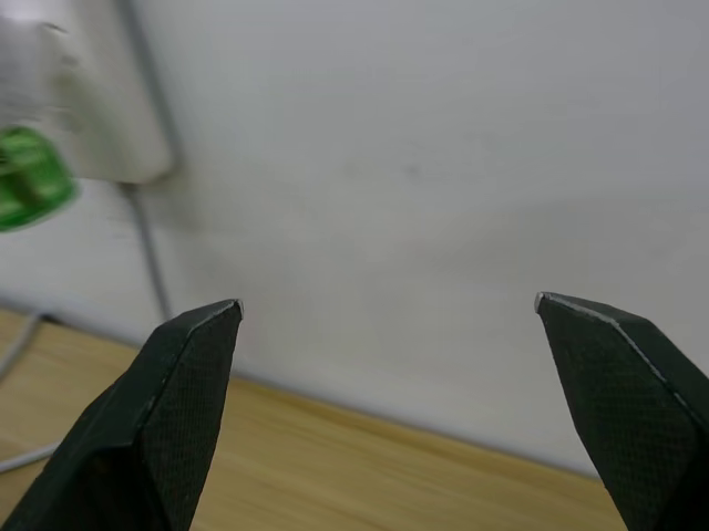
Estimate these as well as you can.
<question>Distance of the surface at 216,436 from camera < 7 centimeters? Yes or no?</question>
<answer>no</answer>
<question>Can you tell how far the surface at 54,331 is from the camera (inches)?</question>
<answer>around 17.2 inches</answer>
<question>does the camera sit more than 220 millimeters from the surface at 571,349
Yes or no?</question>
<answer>no</answer>
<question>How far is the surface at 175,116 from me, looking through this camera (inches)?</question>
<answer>around 9.3 inches</answer>
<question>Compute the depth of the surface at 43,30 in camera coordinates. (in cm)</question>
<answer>around 19.6 centimeters</answer>
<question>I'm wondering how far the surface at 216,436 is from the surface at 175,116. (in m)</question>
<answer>around 0.203 meters</answer>
